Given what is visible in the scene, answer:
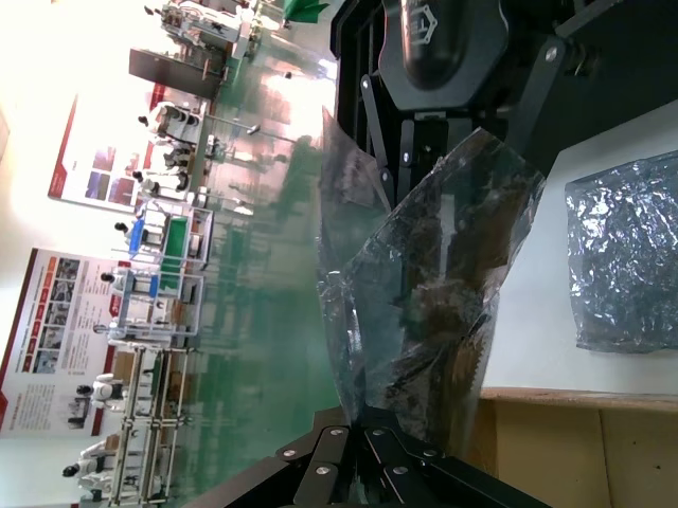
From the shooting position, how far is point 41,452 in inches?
233.48

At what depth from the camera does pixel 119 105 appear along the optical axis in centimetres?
702.7

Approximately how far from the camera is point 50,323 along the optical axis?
6.229m

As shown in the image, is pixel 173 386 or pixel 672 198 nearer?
pixel 672 198

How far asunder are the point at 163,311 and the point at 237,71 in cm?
399.2

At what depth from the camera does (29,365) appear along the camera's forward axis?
19.824 feet

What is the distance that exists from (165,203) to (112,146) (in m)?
1.510

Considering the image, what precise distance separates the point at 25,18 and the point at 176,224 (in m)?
3.844

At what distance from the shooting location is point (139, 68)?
6.933m

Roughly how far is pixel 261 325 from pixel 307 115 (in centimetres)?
203.8

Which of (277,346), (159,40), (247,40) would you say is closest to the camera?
(277,346)

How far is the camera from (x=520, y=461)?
429 millimetres

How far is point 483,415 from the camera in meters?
0.459

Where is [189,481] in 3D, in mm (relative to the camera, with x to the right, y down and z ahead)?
(-1916, 2986, 5363)

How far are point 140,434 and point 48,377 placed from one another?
5.665 feet

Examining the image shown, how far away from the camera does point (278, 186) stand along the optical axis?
4363mm

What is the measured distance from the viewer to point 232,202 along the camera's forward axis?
6.052m

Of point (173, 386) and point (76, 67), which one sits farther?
point (76, 67)

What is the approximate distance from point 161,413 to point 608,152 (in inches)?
249.83

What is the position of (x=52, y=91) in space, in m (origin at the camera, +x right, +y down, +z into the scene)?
(-4.593, -2.598, 6.649)

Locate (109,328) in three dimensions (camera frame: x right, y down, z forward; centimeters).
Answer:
(-335.0, 113.4, 610.0)

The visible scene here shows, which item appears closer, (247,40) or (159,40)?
(247,40)

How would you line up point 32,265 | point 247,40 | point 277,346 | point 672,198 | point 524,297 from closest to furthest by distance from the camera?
point 672,198
point 524,297
point 277,346
point 247,40
point 32,265
